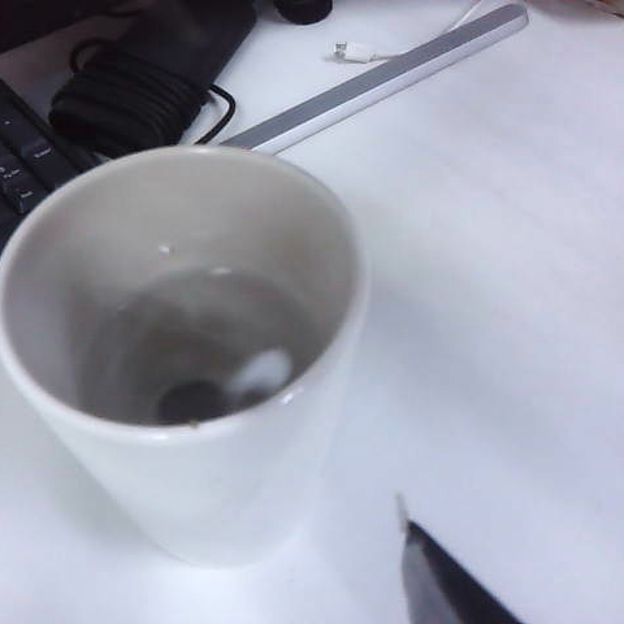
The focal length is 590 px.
fingertip distance (the cup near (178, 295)) (metres) = 0.100
